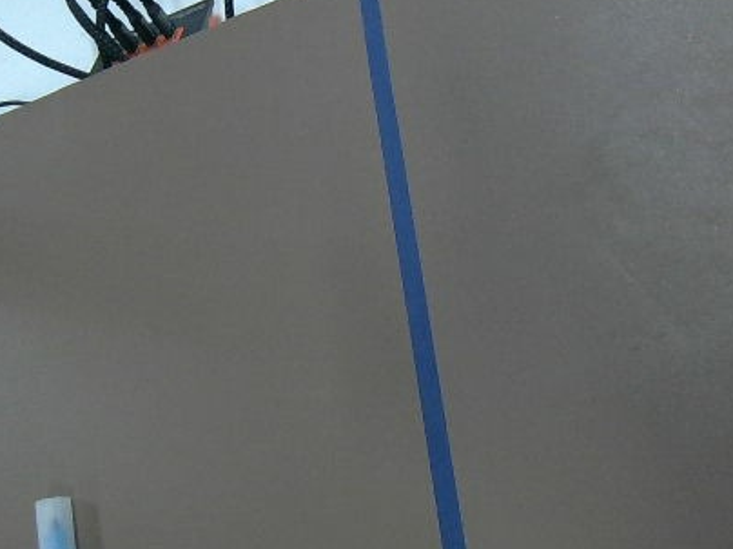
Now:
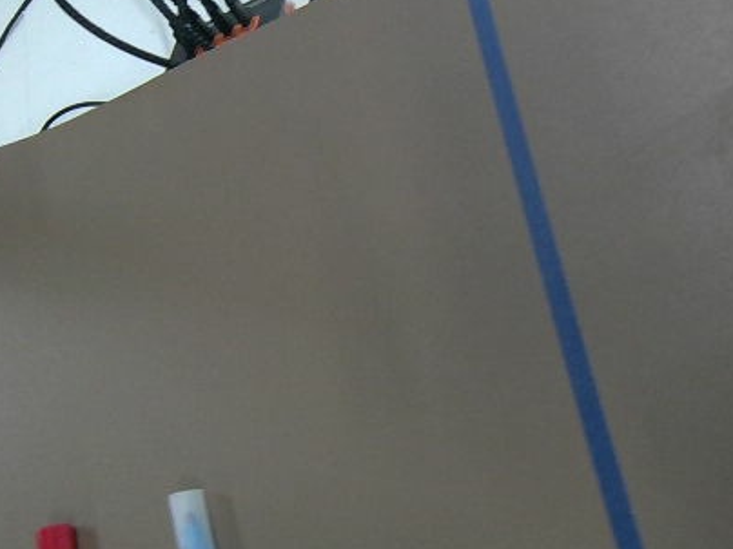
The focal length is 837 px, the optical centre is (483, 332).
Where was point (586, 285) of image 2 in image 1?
[446, 318]
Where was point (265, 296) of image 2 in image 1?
[147, 308]
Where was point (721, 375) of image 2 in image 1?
[560, 414]
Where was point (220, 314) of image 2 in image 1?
[102, 323]
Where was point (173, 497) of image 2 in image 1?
[39, 503]
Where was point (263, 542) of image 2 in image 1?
out of view
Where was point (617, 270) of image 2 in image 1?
[476, 306]
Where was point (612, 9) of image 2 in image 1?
[494, 53]
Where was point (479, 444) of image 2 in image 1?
[333, 467]
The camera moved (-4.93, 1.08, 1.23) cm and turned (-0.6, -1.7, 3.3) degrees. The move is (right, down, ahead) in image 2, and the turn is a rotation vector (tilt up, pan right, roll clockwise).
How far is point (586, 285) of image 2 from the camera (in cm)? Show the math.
Same point in image 1: (446, 318)
Lens distortion: small
With the camera's turn undone = (446, 318) rotated by (0.6, 1.7, -3.3) degrees = (470, 311)
Shift in x = 470 - 586 = -116 px
Pixels from centre = 470 - 483 = -13 px
Depth = (focal length * move right - pixels from centre * move ahead) / shift = (837 * (-4.93) - (-13) * 1.23) / (-116) = (-4126.41 - (-15.99)) / (-116) = -4110.42 / (-116) = 35.4 cm
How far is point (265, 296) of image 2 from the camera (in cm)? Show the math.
Same point in image 1: (147, 308)
Lens distortion: small
With the camera's turn undone = (147, 308) rotated by (0.6, 1.7, -3.3) degrees = (174, 318)
Shift in x = 174 - 265 = -91 px
Pixels from centre = 174 - 483 = -309 px
Depth = (focal length * move right - pixels from centre * move ahead) / shift = (837 * (-4.93) - (-309) * 1.23) / (-91) = (-4126.41 - (-380.07)) / (-91) = -3746.34 / (-91) = 41.2 cm
